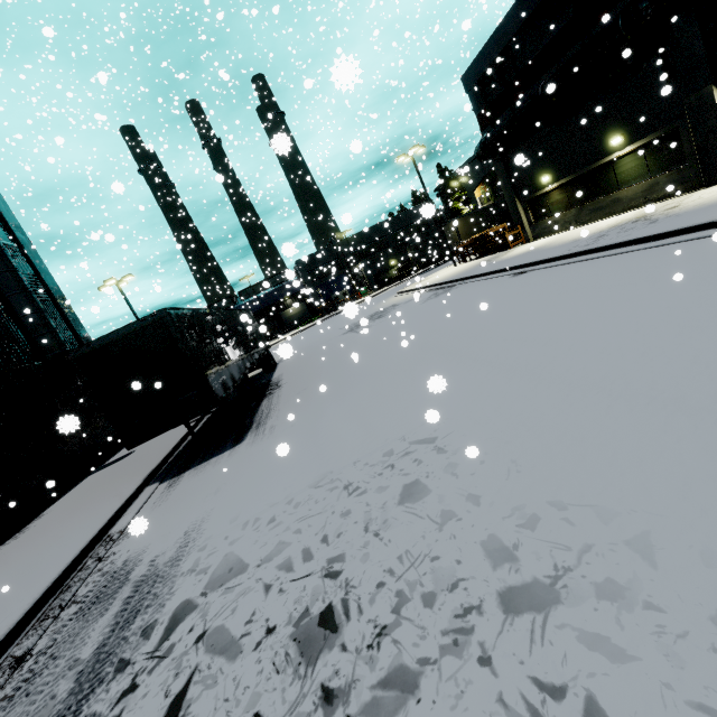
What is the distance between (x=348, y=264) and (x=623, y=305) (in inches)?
2226

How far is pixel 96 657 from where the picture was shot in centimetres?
404

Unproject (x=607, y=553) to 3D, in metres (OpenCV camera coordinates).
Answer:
(1.80, 1.41, 2.59)

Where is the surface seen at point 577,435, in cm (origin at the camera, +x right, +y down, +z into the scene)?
(239, 84, 391)

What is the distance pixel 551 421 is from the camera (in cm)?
435

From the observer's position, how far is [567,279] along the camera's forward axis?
10.6 m

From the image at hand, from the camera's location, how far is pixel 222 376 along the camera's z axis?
1088 cm

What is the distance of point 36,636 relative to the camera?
4.91m

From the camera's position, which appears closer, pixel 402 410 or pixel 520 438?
pixel 520 438

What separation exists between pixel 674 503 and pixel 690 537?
32cm

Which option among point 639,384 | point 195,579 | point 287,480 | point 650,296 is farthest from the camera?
point 650,296

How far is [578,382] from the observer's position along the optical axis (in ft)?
16.1

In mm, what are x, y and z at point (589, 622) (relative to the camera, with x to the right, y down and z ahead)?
(1437, 1639, 2227)

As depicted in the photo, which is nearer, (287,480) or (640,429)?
(640,429)

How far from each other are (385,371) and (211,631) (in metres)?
7.20

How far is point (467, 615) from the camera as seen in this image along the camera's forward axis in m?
2.61

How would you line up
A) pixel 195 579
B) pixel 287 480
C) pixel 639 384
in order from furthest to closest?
pixel 287 480 > pixel 195 579 > pixel 639 384

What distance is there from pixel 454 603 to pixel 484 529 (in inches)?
29.6

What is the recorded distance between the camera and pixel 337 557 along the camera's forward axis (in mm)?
3789

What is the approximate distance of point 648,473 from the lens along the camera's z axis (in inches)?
121

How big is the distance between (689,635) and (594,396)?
294 centimetres

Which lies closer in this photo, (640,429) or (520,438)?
(640,429)

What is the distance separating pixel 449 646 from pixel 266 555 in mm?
2647
